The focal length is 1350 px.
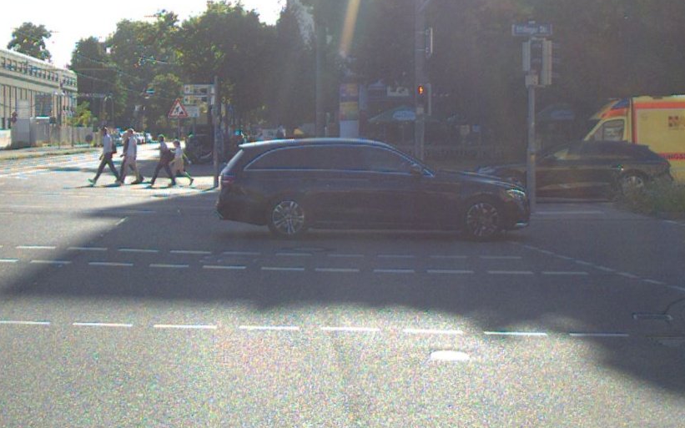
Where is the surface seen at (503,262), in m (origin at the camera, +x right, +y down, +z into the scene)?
(2.06, 0.59, 17.33)

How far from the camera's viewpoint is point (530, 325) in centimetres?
1193

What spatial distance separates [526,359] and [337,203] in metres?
10.5

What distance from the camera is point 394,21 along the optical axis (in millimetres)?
48462

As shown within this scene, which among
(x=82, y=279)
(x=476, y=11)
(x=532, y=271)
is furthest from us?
(x=476, y=11)

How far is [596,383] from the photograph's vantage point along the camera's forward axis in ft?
30.0

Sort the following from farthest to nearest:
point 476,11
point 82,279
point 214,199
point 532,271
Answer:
1. point 476,11
2. point 214,199
3. point 532,271
4. point 82,279

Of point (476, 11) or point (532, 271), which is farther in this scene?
point (476, 11)

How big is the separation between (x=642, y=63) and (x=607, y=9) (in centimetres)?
241

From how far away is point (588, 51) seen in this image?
147ft

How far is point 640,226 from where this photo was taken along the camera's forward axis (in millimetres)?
22674

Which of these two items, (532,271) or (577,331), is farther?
(532,271)

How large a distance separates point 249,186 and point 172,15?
59786 mm

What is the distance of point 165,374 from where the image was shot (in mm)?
8986

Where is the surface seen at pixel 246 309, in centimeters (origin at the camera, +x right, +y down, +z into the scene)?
(-89, 83, 1245)

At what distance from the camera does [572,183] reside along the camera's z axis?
32377mm

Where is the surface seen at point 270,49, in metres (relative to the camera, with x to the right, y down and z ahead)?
(-4.14, -9.02, 76.99)

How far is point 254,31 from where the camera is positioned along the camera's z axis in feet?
252

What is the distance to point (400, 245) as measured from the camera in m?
19.6

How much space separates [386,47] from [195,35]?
31.8m

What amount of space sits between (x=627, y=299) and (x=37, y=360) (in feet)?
22.1

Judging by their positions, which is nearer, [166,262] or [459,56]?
[166,262]

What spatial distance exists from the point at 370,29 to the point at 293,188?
1217 inches
